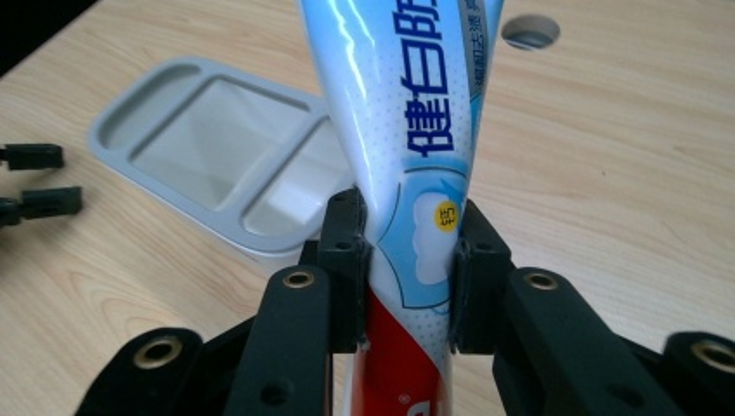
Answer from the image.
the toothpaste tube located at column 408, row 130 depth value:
3.0 inches.
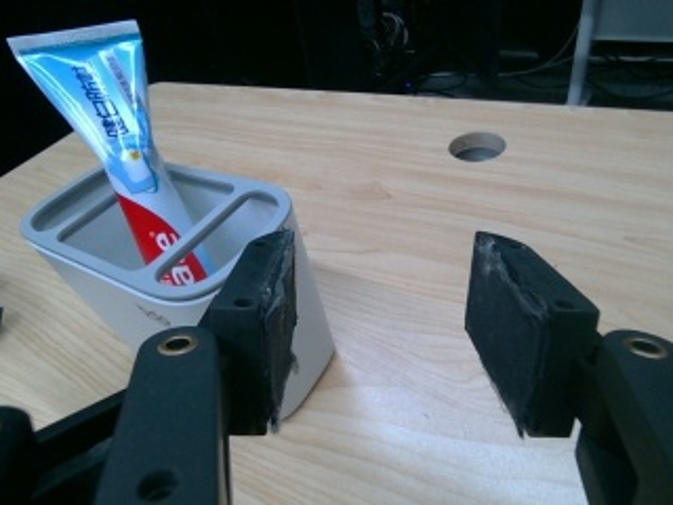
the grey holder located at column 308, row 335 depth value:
9.6 inches.
